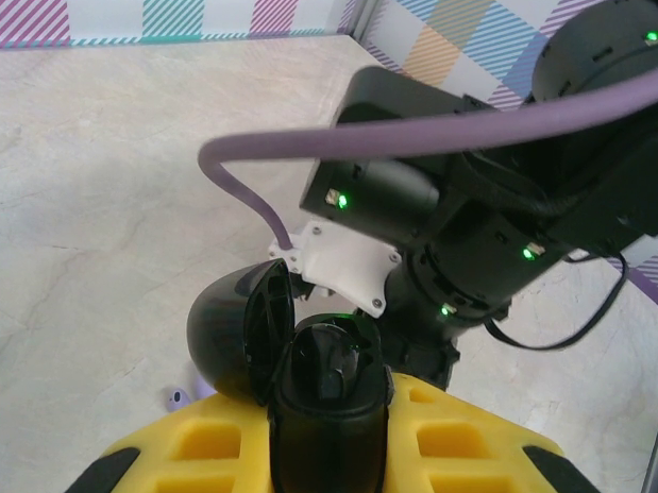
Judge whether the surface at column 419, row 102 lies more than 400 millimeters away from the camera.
no
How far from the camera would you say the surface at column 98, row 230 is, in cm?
about 33.6 centimeters
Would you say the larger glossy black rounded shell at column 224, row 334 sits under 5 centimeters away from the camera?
no
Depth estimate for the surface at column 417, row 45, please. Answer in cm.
about 76.4 centimeters
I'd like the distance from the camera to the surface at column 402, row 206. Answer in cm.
about 17.4 centimeters
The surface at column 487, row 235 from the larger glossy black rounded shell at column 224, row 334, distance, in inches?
about 5.7 inches
